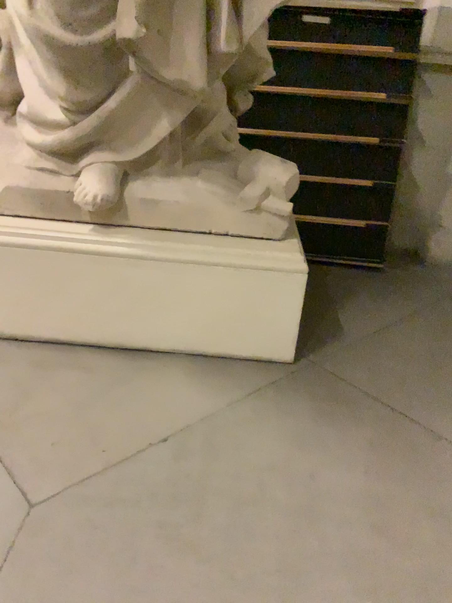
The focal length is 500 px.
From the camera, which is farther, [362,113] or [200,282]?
[362,113]

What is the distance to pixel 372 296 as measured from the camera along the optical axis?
2869mm

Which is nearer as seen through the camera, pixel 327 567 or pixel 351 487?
pixel 327 567

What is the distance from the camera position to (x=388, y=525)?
143 centimetres

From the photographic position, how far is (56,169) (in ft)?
6.82

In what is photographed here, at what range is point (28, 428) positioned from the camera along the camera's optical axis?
166 centimetres

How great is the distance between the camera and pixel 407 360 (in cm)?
227

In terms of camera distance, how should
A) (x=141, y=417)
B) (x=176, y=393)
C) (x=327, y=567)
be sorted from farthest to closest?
(x=176, y=393), (x=141, y=417), (x=327, y=567)

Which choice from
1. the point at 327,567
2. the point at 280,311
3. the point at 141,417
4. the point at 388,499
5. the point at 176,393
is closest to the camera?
the point at 327,567

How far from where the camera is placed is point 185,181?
2051mm

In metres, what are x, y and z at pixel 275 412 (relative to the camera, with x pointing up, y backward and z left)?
(-0.43, -1.86, -0.19)

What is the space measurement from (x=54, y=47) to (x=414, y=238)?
2725 mm

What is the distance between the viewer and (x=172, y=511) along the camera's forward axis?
1.41 m

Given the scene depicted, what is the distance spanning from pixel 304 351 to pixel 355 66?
1.92 meters

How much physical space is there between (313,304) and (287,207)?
79 centimetres

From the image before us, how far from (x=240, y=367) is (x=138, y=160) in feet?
3.13

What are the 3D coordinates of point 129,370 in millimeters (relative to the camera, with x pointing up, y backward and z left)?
(-303, -2027, 387)

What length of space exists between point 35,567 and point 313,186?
262 cm

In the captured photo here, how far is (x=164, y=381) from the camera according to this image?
1977mm

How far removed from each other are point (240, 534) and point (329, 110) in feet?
8.59

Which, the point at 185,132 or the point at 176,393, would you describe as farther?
the point at 185,132

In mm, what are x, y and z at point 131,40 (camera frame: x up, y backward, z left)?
(796, -1565, 292)

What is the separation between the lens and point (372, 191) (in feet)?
10.7
